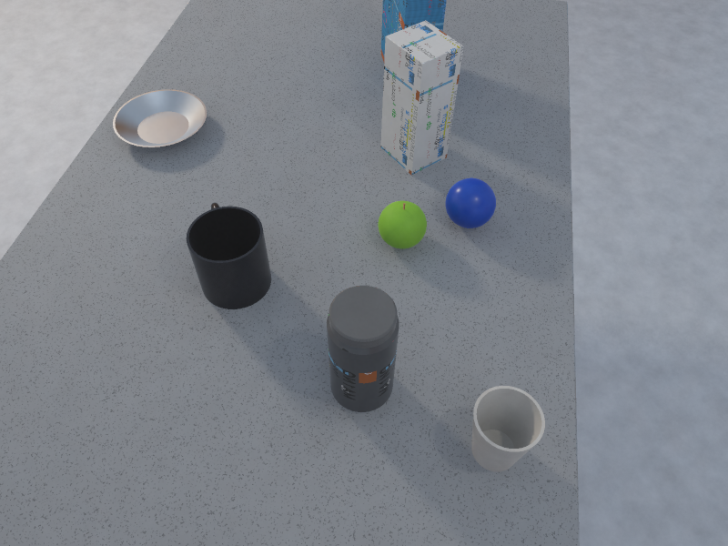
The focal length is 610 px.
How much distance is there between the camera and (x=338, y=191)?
0.872 m

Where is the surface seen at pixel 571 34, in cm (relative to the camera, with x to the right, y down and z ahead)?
(82.3, -95.0, 242.0)

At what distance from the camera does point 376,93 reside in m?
1.016

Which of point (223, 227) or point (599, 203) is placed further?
point (599, 203)

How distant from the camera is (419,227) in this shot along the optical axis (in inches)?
30.34

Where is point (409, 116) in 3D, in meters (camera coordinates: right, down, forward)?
(0.062, -0.211, 0.824)

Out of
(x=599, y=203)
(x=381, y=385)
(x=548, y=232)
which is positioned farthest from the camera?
(x=599, y=203)

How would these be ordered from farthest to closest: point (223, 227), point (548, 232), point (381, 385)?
point (548, 232), point (223, 227), point (381, 385)

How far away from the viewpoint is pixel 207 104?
99.3 centimetres

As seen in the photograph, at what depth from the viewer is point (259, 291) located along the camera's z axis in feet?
2.433

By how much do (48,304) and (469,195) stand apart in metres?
0.540

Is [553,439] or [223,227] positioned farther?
[223,227]

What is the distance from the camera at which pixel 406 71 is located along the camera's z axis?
78.2 cm

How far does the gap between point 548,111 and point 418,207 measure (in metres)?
0.360

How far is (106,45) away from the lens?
233.6 centimetres

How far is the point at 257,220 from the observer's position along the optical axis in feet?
2.336

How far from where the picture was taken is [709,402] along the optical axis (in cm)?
143.7

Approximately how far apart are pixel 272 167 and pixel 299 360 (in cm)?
33.1

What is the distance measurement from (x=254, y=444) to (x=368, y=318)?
0.648 ft

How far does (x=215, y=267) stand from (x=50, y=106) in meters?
1.780

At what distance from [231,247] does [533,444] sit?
1.432 feet

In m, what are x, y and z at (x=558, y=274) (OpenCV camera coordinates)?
(0.250, 0.002, 0.783)

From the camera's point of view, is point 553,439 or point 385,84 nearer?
point 553,439
